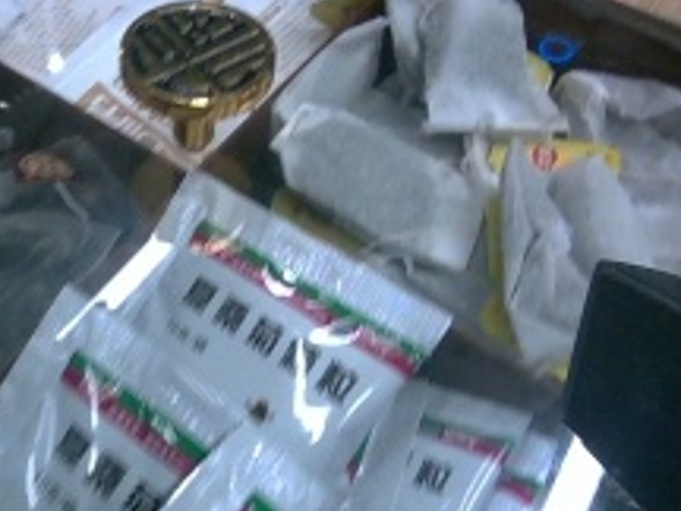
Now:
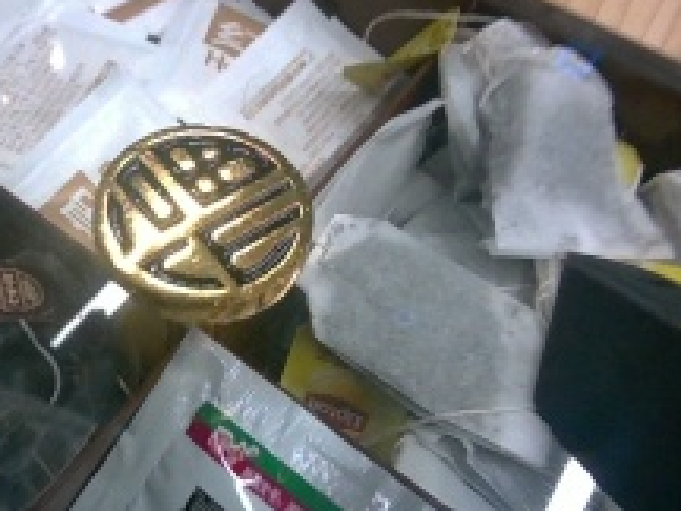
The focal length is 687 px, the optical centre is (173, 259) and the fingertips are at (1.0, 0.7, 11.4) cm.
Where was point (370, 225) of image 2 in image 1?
[331, 111]
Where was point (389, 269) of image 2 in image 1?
[345, 140]
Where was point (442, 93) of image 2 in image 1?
[387, 14]
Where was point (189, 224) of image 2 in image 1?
[187, 59]
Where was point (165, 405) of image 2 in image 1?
[173, 223]
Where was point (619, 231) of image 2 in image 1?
[528, 111]
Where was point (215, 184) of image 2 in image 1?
[205, 35]
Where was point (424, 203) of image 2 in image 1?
[379, 111]
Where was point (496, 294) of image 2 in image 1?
[432, 163]
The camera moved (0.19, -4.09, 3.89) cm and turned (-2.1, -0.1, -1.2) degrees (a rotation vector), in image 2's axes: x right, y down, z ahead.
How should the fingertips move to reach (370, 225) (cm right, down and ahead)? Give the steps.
Match in image 1: (331, 111)
Lens distortion: small
Corrected for the turn = (331, 111) rotated by (2.1, 0.1, 1.2) degrees = (337, 88)
Disparity in y = 88 - 225 = -137 px
Pixels from centre = 88 - 259 = -171 px
Depth = (focal length * move down - pixels from centre * move ahead) / disparity = (687 * (-4.09) - (-171) * 3.89) / (-137) = (-2809.83 - (-665.19)) / (-137) = -2144.64 / (-137) = 15.7 cm
Right of the camera = (x - centre x) * depth / focal length = (370 - 173) * 15.7 / 687 = 4.5 cm
Down from the camera = (y - centre y) * depth / focal length = (225 - 259) * 15.7 / 687 = -0.8 cm
Offset = (right, down, depth) - fingertips = (4.5, -0.8, 15.7) - (1.0, 0.7, 11.4) = (3.5, -1.5, 4.3) cm
Would closing now pinch that exact spot? no
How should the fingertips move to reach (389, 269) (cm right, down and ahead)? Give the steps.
Match in image 1: (345, 140)
Lens distortion: small
Corrected for the turn = (345, 140) rotated by (2.1, 0.1, 1.2) degrees = (350, 118)
Disparity in y = 118 - 269 = -151 px
Pixels from centre = 118 - 259 = -141 px
Depth = (focal length * move down - pixels from centre * move ahead) / disparity = (687 * (-4.09) - (-141) * 3.89) / (-151) = (-2809.83 - (-548.49)) / (-151) = -2261.34 / (-151) = 15.0 cm
Right of the camera = (x - centre x) * depth / focal length = (389 - 173) * 15.0 / 687 = 4.7 cm
Down from the camera = (y - centre y) * depth / focal length = (269 - 259) * 15.0 / 687 = 0.2 cm
Offset = (right, down, depth) - fingertips = (4.7, 0.2, 15.0) - (1.0, 0.7, 11.4) = (3.7, -0.5, 3.6) cm
Would closing now pinch that exact spot? no
